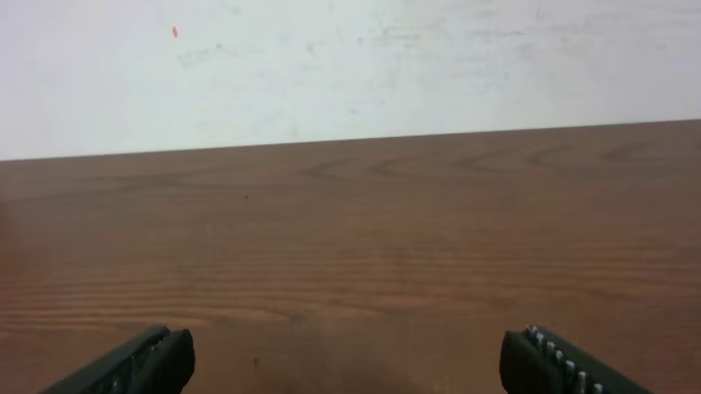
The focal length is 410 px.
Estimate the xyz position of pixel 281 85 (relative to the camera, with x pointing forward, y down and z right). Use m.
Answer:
(0.562, -0.152, -0.095)

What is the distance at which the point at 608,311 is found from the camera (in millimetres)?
308

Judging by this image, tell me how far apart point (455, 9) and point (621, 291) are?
379mm

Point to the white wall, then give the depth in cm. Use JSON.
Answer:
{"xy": [345, 54], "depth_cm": 54.3}

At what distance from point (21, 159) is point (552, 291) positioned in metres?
0.734

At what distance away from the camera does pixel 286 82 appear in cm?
56.0

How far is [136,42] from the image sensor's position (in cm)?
52.7

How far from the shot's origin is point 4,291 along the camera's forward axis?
36.0 cm

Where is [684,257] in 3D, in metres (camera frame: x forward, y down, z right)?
(0.356, 0.054, 0.294)

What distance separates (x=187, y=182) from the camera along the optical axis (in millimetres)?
523

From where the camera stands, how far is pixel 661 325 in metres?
0.294

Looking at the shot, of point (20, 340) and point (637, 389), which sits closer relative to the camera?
point (637, 389)

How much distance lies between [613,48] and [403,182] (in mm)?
348

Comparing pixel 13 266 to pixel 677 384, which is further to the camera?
pixel 13 266

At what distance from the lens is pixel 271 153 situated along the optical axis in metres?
0.587

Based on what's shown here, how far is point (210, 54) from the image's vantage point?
1.764 ft

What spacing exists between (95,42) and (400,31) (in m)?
0.395

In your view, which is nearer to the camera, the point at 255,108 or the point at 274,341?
the point at 274,341
